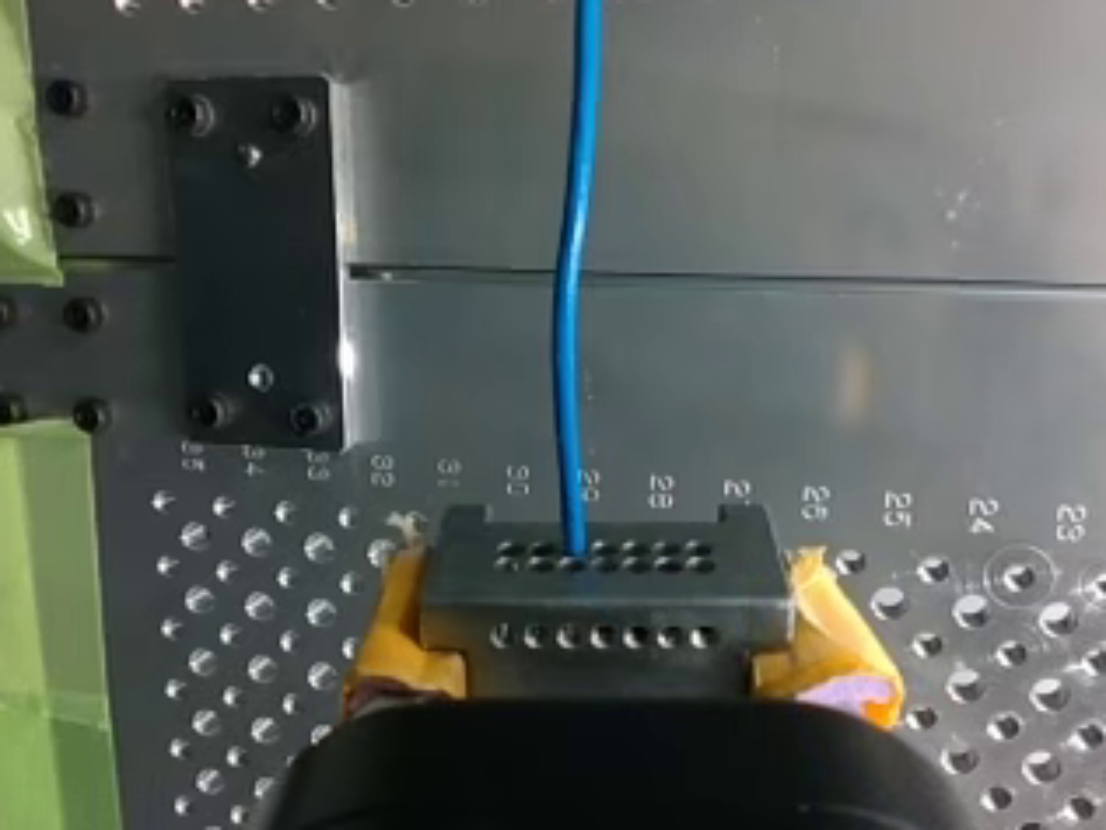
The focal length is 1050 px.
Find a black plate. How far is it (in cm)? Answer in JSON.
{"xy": [250, 253], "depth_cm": 28.9}
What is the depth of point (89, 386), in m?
0.315
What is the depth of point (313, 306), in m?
0.287
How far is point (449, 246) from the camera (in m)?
0.280
